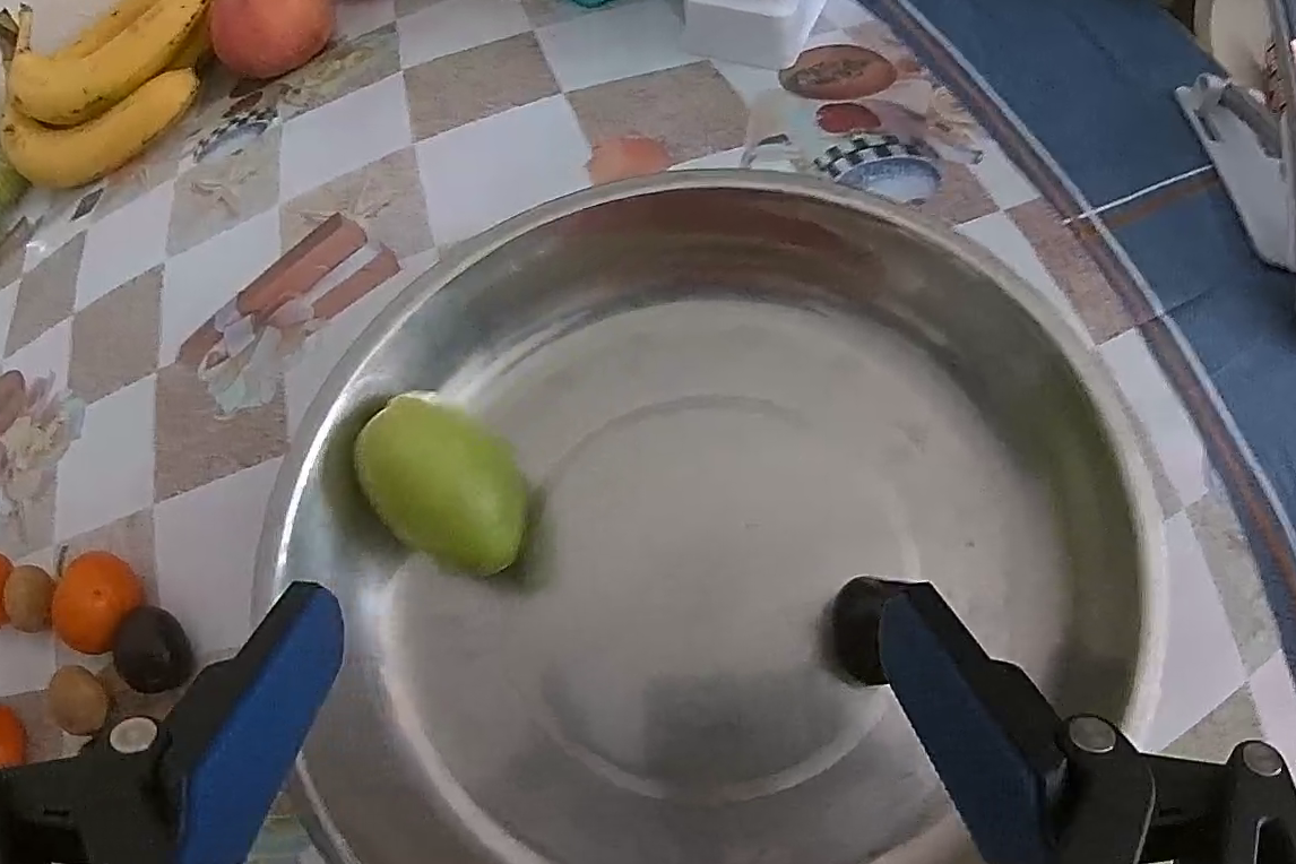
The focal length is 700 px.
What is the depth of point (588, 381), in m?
0.206
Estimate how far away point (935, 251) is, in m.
0.175
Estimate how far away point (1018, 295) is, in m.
0.163
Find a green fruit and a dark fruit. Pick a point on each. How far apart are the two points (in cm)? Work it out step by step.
Green fruit: at (437, 475), depth: about 16.1 cm
Dark fruit: at (154, 658), depth: about 17.0 cm
Gap in the image plane: about 11.6 cm
Depth gap = 17.0 - 16.1 = 0.9 cm
Straight-line distance = sqrt(gap in the image plane^2 + depth gap^2) = sqrt(11.6^2 + 0.9^2) = 11.6 cm
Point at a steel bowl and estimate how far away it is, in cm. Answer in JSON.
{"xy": [594, 776], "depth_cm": 15.8}
